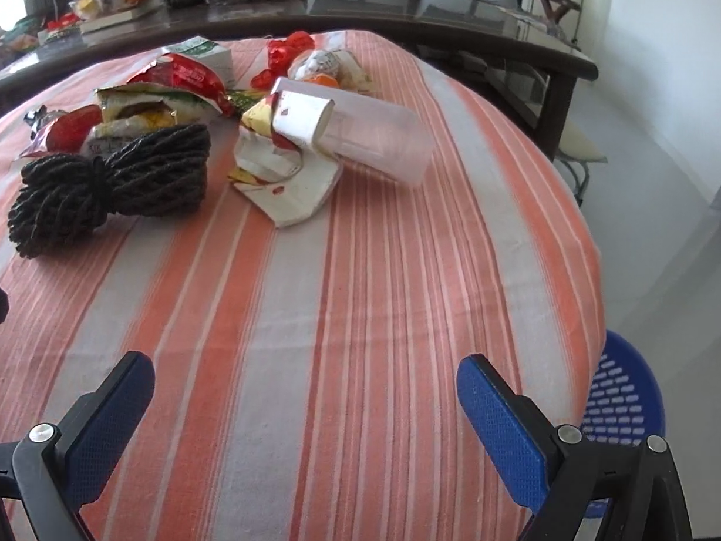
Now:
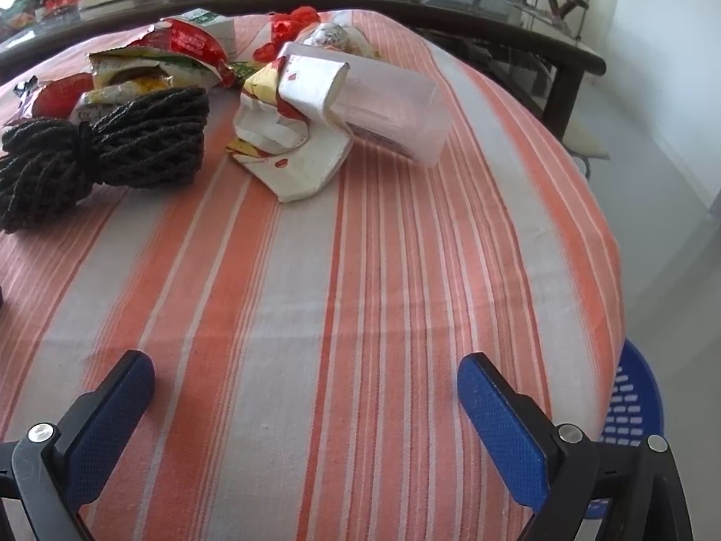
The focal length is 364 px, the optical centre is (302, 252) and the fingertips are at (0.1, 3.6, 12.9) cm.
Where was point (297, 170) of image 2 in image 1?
[292, 196]
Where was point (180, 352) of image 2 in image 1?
[190, 362]
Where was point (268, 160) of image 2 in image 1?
[266, 187]
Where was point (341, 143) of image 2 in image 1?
[331, 170]
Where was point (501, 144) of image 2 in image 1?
[485, 161]
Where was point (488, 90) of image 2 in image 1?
[476, 107]
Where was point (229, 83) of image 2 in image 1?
[229, 112]
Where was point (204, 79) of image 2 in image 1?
[205, 111]
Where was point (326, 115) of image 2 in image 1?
[315, 147]
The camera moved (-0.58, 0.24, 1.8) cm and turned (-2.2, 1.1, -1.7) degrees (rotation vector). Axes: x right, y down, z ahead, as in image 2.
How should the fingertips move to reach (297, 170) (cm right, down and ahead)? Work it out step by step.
Same point in image 1: (292, 196)
Lens distortion: too large to triangulate
Depth by eye ≈ 17.6 cm
Right of the camera = (x − centre x) × depth / focal length = (297 − 302) × 17.6 / 364 = -0.2 cm
Down from the camera = (y − centre y) × depth / focal length = (170 − 252) × 17.6 / 364 = -4.0 cm
Offset = (right, down, depth) − fingertips = (-0.2, -4.0, 17.6) − (0.1, 3.6, 12.9) = (-0.3, -7.6, 4.7) cm
Would closing now pinch that exact spot? no
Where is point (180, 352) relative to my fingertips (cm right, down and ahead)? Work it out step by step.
Same point in image 1: (190, 362)
Lens distortion: small
Corrected for the turn = (190, 362) rotated by (2.2, -1.1, 1.7) degrees = (181, 344)
Disparity in y = 344 − 352 = -8 px, too small to triangulate
Depth by eye ≈ 11.4 cm
Right of the camera ≈ -4.1 cm
Down from the camera ≈ 3.4 cm
Offset = (right, down, depth) − fingertips = (-4.1, 3.4, 11.4) − (0.1, 3.6, 12.9) = (-4.2, -0.2, -1.5) cm
Would closing now pinch that exact spot? maybe
